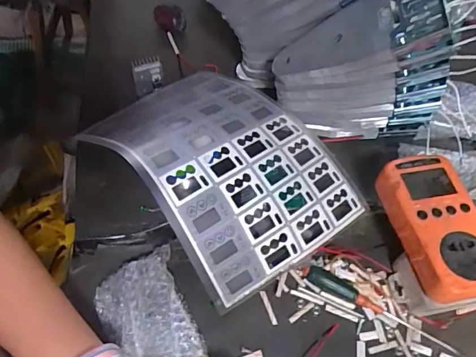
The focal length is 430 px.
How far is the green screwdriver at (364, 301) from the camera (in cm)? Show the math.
Opposite edges: (302, 276), (455, 349)
Actual size across the line of sight ≈ 15.2 cm
Size in the image = √((455 − 302)² + (349 − 276)²) = 170 px
Distance = focal length × actual size / size in the image = 430 × 15.2 / 170 = 38.4 cm
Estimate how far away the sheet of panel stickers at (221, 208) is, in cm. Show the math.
Opposite edges: (159, 88), (301, 261)
Actual size across the line of sight ≈ 21.9 cm
Size in the image = √((301 − 159)² + (261 − 88)²) = 224 px
Distance = focal length × actual size / size in the image = 430 × 21.9 / 224 = 42.0 cm
